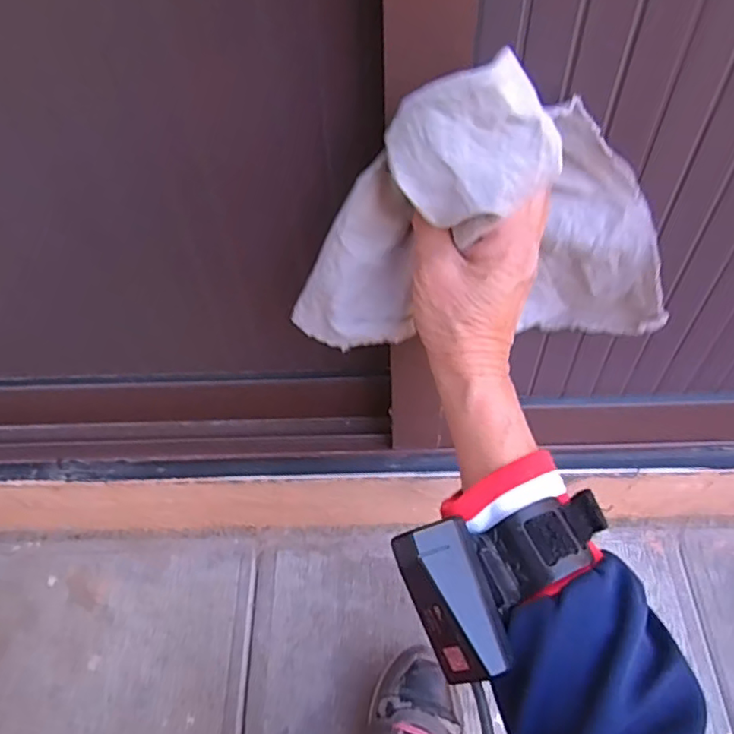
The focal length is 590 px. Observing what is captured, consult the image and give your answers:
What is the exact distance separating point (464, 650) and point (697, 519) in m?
0.549

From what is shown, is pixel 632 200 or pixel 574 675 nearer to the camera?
pixel 574 675

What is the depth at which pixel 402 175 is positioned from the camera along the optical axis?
0.276 metres

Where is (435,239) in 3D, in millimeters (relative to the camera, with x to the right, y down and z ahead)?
(37, -70, 321)

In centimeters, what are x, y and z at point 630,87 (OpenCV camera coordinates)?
(27.5, -29.2, 61.3)

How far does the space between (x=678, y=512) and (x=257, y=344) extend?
1.652 ft

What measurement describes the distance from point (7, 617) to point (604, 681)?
2.221 feet

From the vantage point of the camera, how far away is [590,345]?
19.23 inches

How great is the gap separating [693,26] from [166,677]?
844mm

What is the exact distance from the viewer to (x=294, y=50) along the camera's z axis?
0.351 metres

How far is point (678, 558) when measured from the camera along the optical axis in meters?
0.675

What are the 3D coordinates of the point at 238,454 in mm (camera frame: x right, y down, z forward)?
(-132, 91, 607)

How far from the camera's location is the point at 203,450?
0.613 m

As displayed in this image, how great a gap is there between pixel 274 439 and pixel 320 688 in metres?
0.265

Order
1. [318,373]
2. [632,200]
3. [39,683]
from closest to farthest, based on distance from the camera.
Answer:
[632,200] < [318,373] < [39,683]

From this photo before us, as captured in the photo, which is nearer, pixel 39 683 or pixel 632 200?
pixel 632 200

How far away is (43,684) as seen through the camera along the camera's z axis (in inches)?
24.66

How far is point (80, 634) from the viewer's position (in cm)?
65.0

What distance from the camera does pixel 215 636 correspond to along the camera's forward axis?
645 mm

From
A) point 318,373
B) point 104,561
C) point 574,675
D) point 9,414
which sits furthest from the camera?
point 9,414

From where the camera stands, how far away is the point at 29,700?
2.034 ft

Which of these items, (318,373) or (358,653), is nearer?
(318,373)

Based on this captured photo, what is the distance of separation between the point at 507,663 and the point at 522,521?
61mm
